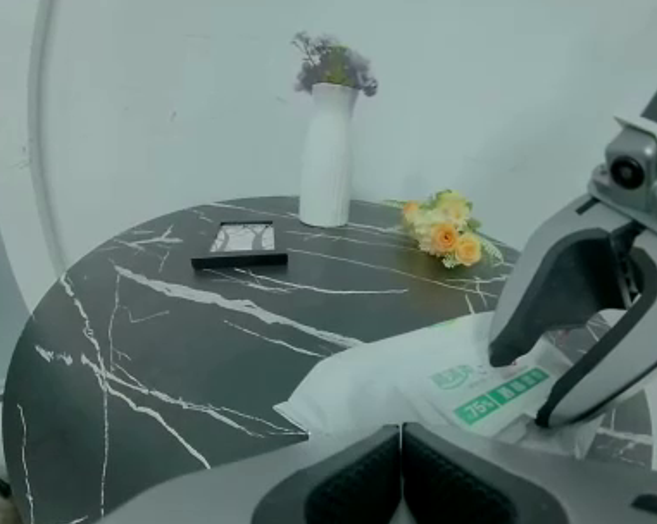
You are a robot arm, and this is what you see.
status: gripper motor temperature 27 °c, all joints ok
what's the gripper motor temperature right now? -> the gripper motor is at 27 °c.
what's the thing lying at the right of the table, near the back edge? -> it's a small bunch of orange and yellow flowers.
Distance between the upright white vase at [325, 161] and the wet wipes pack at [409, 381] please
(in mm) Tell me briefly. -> Roughly 400 millimeters in a straight line.
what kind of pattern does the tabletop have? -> white marble-like veins on black
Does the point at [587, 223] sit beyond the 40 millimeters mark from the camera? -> Yep
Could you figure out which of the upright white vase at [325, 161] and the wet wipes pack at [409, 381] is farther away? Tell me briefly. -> The upright white vase is further away.
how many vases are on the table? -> just one
